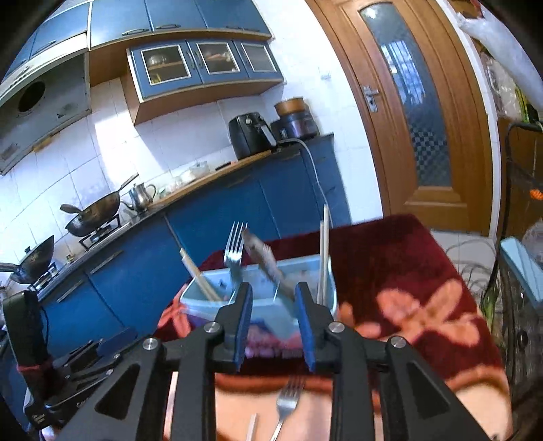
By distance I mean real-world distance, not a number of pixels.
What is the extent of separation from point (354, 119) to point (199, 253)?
1.266 metres

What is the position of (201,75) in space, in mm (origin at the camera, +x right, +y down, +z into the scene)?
(-403, -907, 873)

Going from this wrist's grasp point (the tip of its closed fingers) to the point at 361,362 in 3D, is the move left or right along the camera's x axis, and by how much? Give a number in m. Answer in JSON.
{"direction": "right", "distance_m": 0.031}

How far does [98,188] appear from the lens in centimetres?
84.4

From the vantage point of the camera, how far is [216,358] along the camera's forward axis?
0.224ft

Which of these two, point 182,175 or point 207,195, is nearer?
point 207,195

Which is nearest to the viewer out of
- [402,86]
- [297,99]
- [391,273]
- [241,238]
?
[241,238]

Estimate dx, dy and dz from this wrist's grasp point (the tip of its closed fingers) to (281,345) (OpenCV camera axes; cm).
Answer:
(1.0, 9.1, 9.0)

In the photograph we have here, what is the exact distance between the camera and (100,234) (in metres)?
0.694

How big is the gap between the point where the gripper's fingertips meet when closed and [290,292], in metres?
0.121

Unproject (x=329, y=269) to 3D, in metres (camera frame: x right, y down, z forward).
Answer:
(0.061, 0.037, 0.214)

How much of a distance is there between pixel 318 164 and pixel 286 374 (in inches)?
50.57

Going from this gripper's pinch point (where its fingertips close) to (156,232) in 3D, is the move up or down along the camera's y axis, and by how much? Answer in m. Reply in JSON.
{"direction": "up", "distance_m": 0.048}

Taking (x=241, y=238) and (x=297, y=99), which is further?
(x=297, y=99)

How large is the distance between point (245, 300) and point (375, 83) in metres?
1.437

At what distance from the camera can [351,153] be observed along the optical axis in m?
1.346

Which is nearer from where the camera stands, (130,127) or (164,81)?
(164,81)

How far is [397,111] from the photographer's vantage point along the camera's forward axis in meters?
0.943

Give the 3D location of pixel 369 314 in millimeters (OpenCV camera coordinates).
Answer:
(139, 113, 258)

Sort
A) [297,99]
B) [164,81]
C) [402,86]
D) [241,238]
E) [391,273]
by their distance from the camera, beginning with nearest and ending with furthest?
[241,238], [391,273], [164,81], [402,86], [297,99]

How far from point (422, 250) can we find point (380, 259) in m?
0.084

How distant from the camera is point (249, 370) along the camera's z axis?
0.235 metres

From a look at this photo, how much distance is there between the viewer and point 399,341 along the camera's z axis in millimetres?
66

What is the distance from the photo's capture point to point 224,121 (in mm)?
1345

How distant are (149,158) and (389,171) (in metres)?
1.546

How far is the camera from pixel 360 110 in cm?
110.2

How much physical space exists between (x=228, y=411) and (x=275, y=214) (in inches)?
37.45
